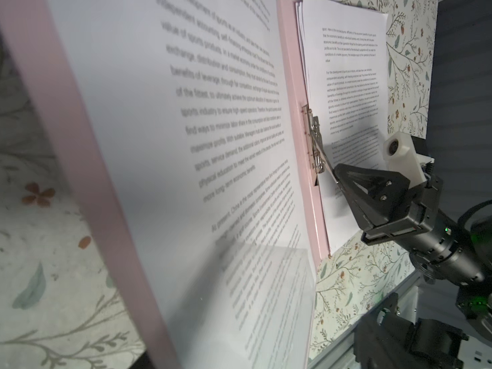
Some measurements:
**Need the left-right offset of the sheet at (342, 31) wrt the fingertips. Report lengths in inches.**
3.8 inches right

**7.7 inches forward along the gripper axis — would that still leave it short of the sheet at (342, 31)? Reply YES or NO.**
YES

**Should the gripper go up or down in the onboard camera view so it's aimed squarely at the sheet at (342, 31)?**
up

